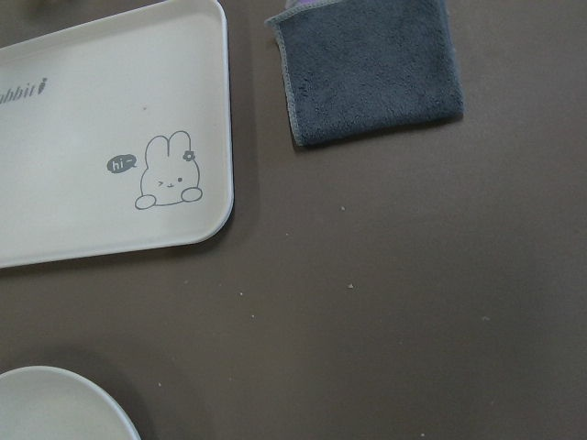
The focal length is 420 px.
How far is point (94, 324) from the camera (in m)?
0.335
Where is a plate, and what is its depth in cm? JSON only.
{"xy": [48, 402], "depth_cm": 32.2}
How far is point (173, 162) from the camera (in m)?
0.348
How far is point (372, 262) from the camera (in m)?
0.290
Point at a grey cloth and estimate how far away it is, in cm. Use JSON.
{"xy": [370, 64], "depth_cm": 31.5}
